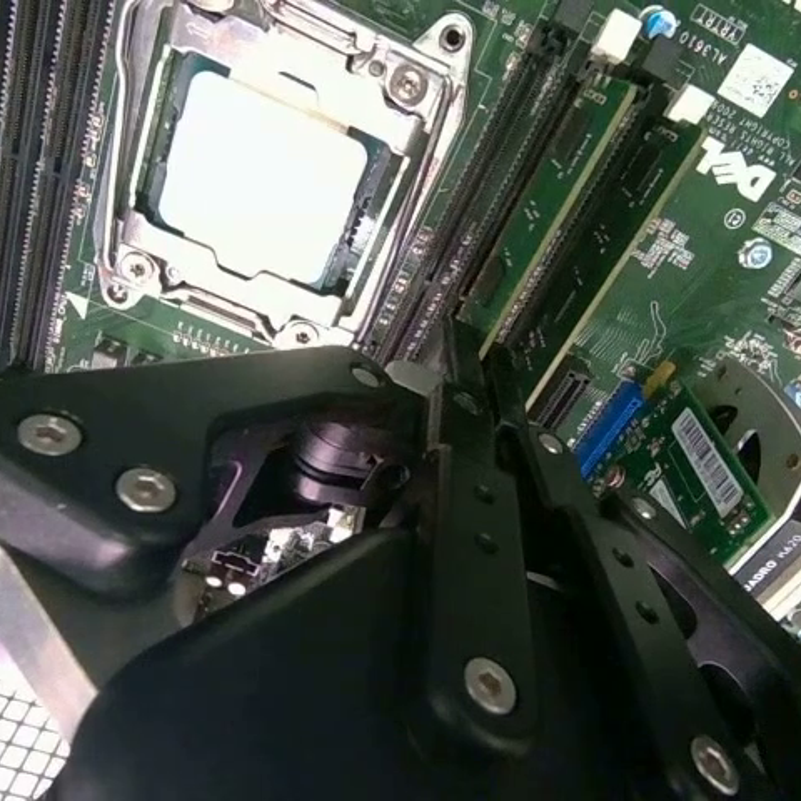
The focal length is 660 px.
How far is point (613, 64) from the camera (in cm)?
13.6
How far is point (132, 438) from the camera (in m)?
0.076
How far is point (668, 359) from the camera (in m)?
0.186
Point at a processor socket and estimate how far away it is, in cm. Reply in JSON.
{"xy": [274, 176], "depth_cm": 15.6}
